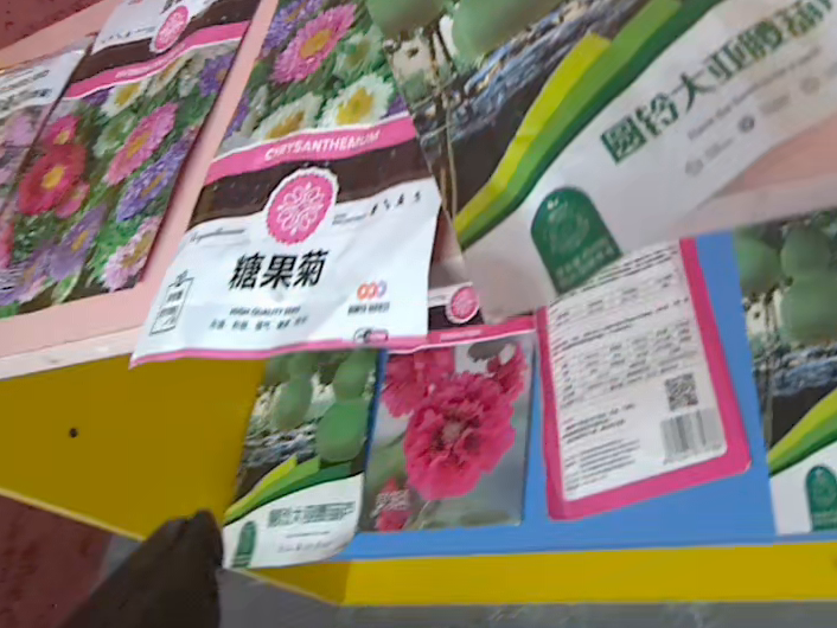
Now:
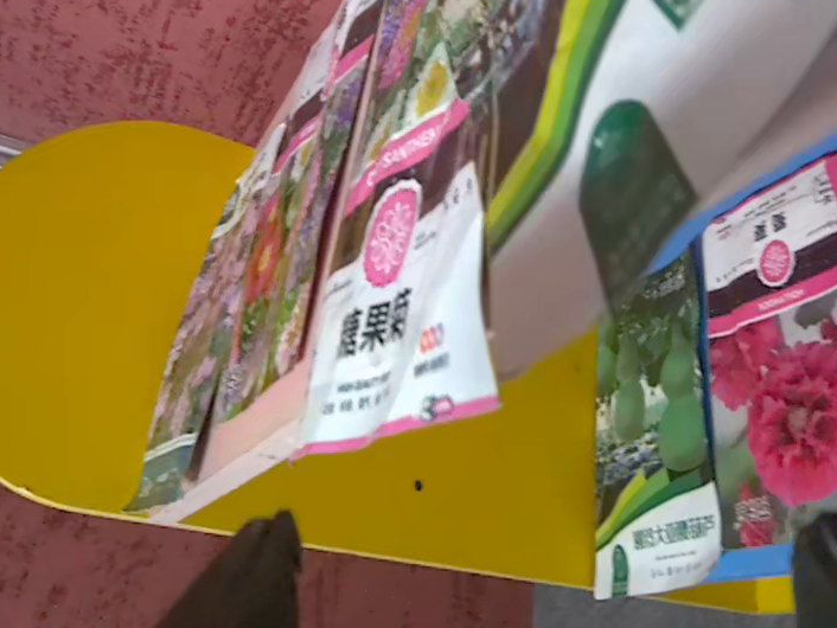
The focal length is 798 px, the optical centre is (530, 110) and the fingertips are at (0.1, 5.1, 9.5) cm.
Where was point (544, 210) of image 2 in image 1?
[501, 233]
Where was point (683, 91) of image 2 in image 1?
[617, 198]
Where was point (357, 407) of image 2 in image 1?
[254, 328]
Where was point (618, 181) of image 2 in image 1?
[563, 231]
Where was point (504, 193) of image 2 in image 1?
[466, 213]
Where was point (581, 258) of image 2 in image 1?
[534, 269]
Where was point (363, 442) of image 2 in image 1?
[262, 355]
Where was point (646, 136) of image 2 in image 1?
[588, 213]
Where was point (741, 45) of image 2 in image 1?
[655, 187]
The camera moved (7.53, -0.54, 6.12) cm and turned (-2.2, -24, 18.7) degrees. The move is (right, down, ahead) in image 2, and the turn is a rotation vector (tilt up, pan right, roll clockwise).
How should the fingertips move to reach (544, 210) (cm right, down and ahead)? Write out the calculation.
Same point in image 1: (501, 233)
Lens distortion: small
Corrected for the turn = (501, 233) rotated by (2.2, 24, -18.7) degrees = (885, 156)
Shift in x = 885 − 544 = 341 px
Pixels from centre = 885 − 530 = 355 px
Depth = (focal length × move right − pixels from centre × move ahead) / shift = (798 × 7.53 − 355 × 6.12) / 341 = (6008.94 − 2172.6) / 341 = 3836.34 / 341 = 11.3 cm
Right of the camera = (x − centre x) × depth / focal length = (544 − 530) × 11.3 / 798 = 0.2 cm
Down from the camera = (y − centre y) × depth / focal length = (210 − 110) × 11.3 / 798 = 1.4 cm
From the fingertips = (right, down, depth) − fingertips = (0.2, 1.4, 11.3) − (0.1, 5.1, 9.5) = (0.1, -3.7, 1.8) cm
Between the fingers? no
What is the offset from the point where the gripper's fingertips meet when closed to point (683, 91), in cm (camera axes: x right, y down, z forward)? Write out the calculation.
Same point in image 1: (617, 198)
Lens distortion: small
Corrected for the turn = (617, 198) rotated by (2.2, 24, -18.7) degrees = (1011, 81)
Shift in x = 1011 − 683 = 328 px
Pixels from centre = 1011 − 530 = 481 px
Depth = (focal length × move right − pixels from centre × move ahead) / shift = (798 × 7.53 − 481 × 6.12) / 328 = (6008.94 − 2943.72) / 328 = 3065.22 / 328 = 9.3 cm
Right of the camera = (x − centre x) × depth / focal length = (683 − 530) × 9.3 / 798 = 1.8 cm
Down from the camera = (y − centre y) × depth / focal length = (91 − 110) × 9.3 / 798 = -0.2 cm
From the fingertips = (right, down, depth) − fingertips = (1.8, -0.2, 9.3) − (0.1, 5.1, 9.5) = (1.7, -5.3, -0.2) cm
Between the fingers? no
